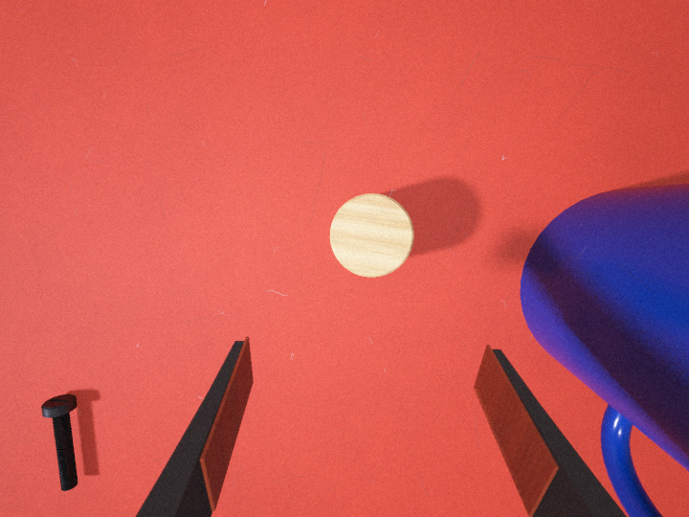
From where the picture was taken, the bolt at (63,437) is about 0.193 m away.
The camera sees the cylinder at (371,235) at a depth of 0.138 m.
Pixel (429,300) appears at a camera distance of 0.172 m.
